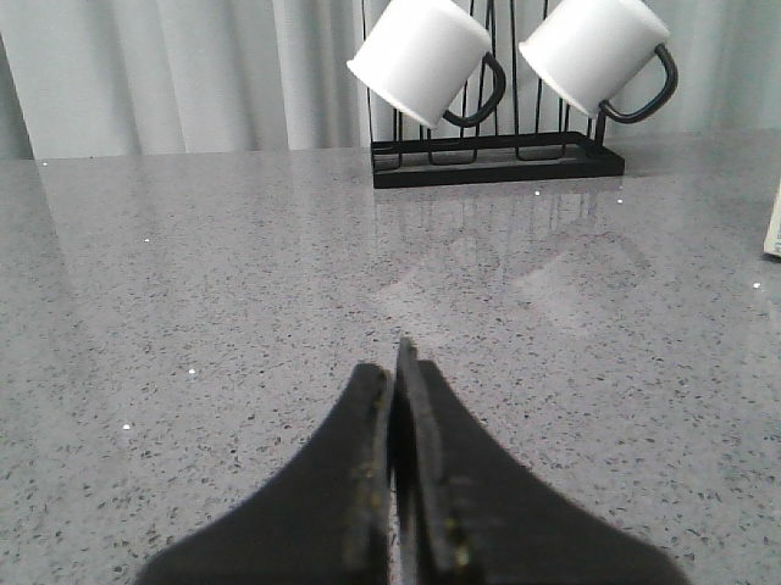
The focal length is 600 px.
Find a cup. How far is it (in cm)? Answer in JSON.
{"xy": [424, 48], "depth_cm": 46.2}
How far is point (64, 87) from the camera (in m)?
0.666
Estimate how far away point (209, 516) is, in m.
0.203
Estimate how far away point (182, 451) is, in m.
0.233
